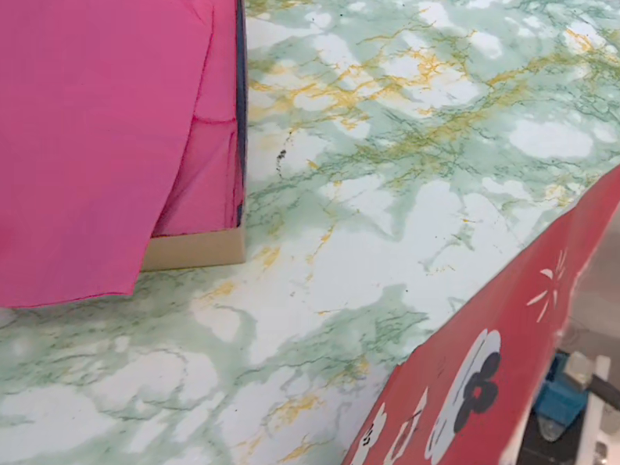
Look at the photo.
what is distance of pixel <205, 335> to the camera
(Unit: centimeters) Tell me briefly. The camera is separated from pixel <205, 335> by 36.1 cm.
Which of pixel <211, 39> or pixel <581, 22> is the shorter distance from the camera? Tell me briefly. In the depth comparison of pixel <211, 39> and pixel <581, 22>, the closer one is pixel <211, 39>.
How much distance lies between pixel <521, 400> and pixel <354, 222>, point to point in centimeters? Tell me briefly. The segment joining pixel <521, 400> and pixel <354, 222> has a length of 29.6 cm.
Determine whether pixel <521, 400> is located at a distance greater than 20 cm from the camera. no
